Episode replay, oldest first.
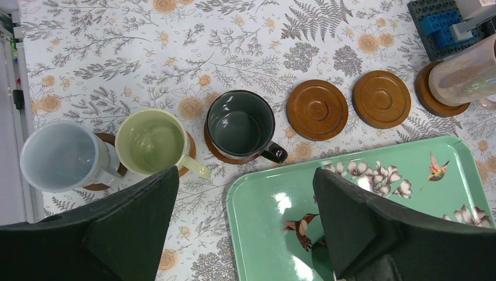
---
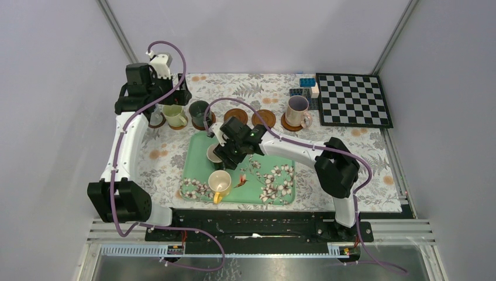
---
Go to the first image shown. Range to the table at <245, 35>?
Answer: Roughly 457 millimeters.
